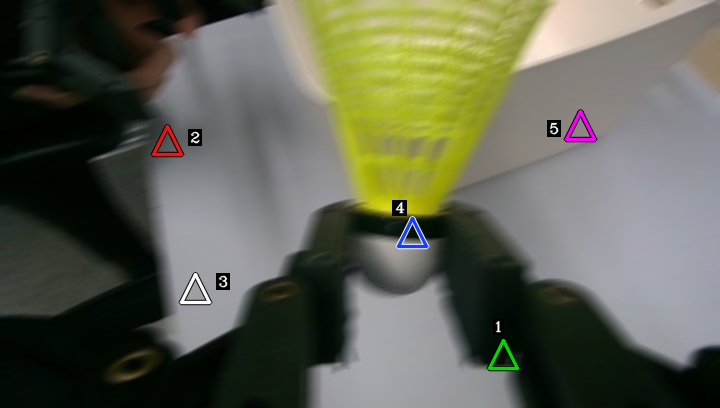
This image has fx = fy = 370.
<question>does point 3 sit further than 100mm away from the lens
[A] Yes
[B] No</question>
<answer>A</answer>
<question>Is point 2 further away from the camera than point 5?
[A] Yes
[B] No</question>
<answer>A</answer>
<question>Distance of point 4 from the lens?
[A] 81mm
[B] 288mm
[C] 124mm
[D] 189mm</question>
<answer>A</answer>
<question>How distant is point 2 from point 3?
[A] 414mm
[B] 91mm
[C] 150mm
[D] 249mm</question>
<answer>C</answer>
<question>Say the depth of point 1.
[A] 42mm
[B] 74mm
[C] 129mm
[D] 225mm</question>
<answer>B</answer>
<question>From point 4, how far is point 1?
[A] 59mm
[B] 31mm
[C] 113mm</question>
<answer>B</answer>
